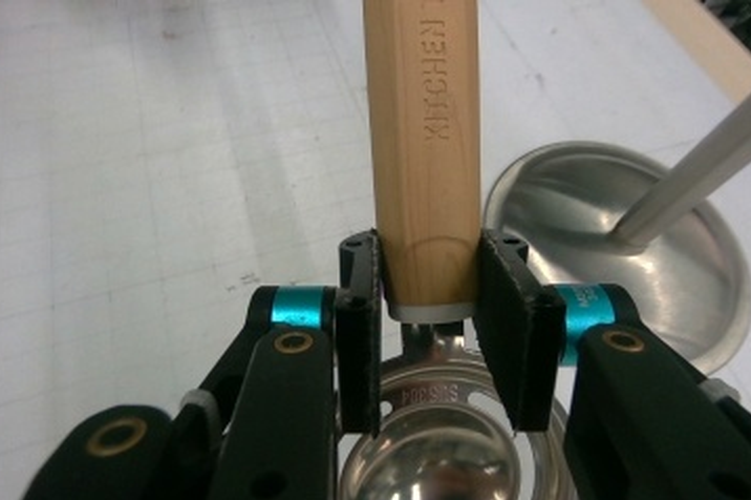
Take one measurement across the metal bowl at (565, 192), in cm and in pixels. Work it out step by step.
Actual span ≈ 14.5 cm
Edges: (506, 169), (749, 306)
Apparent span = √((749 - 506)² + (306 - 169)²) = 279 px
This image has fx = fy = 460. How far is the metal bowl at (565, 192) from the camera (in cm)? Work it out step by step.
Distance from the camera = focal length × actual span / apparent span = 460 × 14.5 / 279 = 23.9 cm
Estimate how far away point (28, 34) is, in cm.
28.7
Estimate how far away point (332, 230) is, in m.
0.238
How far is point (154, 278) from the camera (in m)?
0.217
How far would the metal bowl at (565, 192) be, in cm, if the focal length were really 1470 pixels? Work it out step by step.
Distance from the camera = focal length × actual span / apparent span = 1470 × 14.5 / 279 = 76.4 cm
